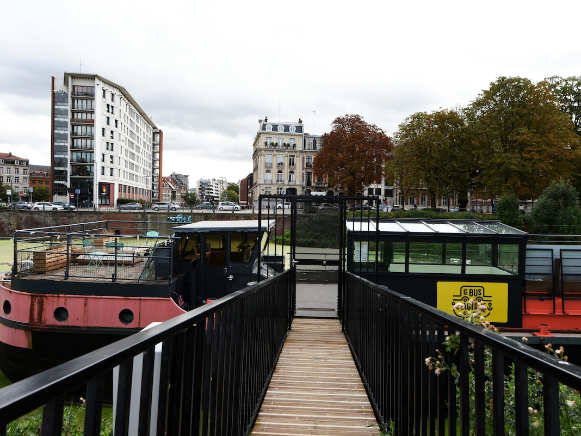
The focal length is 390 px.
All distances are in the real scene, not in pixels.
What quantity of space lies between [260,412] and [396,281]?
6.32m

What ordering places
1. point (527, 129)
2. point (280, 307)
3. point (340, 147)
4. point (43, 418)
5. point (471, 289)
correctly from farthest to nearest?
point (340, 147)
point (527, 129)
point (471, 289)
point (280, 307)
point (43, 418)

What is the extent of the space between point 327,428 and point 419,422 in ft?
4.19

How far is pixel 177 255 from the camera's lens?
9888 millimetres

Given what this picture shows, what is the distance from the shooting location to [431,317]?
2.03m

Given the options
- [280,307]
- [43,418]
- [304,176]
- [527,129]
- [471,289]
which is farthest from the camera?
[304,176]

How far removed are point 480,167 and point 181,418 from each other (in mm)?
36698

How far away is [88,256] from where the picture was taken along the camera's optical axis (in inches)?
414

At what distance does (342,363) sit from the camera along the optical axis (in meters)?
4.92

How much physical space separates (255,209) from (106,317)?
127ft

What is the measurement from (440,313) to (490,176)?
3322cm

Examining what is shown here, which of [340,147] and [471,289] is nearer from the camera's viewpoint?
[471,289]

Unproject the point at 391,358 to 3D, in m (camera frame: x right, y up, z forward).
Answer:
(0.77, -1.07, 2.96)

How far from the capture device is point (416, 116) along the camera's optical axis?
36.6 metres

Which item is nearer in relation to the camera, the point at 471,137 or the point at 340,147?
the point at 471,137

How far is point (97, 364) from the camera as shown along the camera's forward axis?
101 cm

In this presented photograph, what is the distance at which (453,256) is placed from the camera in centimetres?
922

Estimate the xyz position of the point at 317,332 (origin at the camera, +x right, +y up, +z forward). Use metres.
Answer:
(0.43, -1.84, 6.27)

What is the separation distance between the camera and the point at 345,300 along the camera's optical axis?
6.44m

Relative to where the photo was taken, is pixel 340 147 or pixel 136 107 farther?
pixel 136 107

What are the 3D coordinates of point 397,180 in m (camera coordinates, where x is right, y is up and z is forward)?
(11.47, 3.93, 41.53)

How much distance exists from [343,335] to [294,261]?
1.54 m

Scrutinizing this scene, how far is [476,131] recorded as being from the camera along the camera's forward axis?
3286 cm
